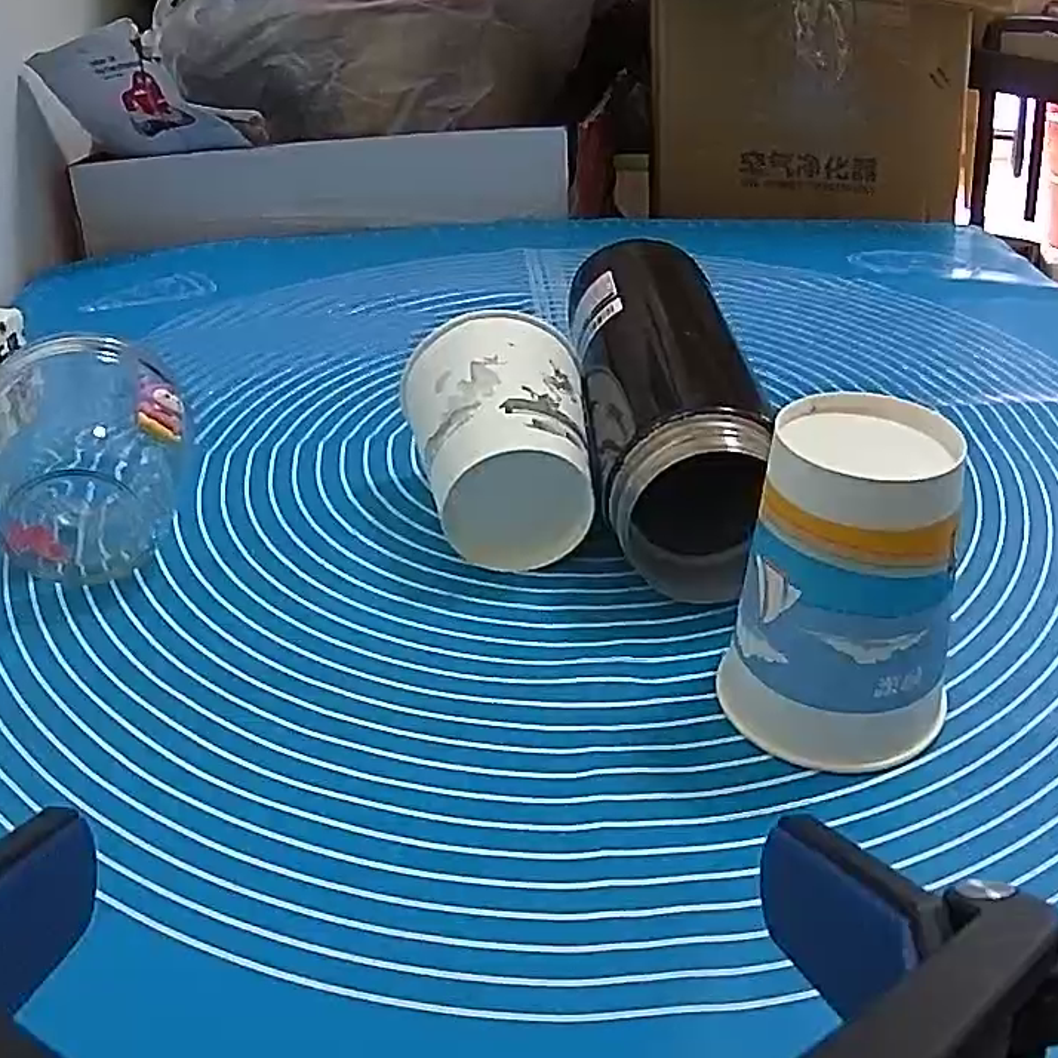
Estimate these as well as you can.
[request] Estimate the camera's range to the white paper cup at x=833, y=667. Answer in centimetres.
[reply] 26.8 centimetres, roughly.
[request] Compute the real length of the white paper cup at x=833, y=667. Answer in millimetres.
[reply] Approximately 100 millimetres.
